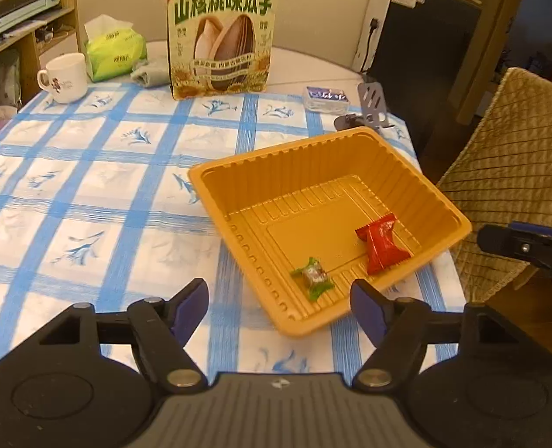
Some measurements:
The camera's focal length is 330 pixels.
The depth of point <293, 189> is 434 mm.
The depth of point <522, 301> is 1260 mm.
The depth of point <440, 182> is 947 mm.
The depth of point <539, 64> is 2635 mm.
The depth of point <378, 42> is 840 mm.
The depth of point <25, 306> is 269 mm.
